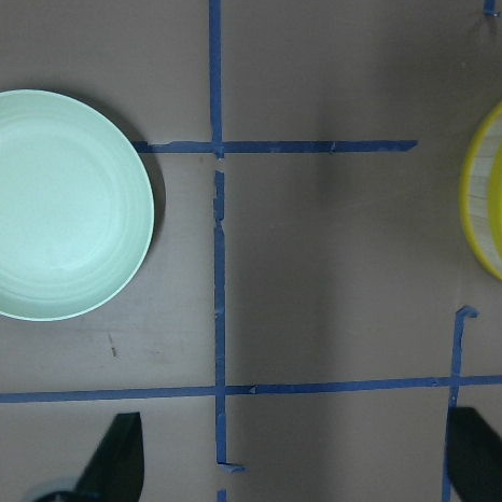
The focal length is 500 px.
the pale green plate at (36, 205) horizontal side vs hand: left
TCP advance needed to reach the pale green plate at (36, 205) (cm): 29.7
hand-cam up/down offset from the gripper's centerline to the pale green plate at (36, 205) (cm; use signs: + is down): -6.0
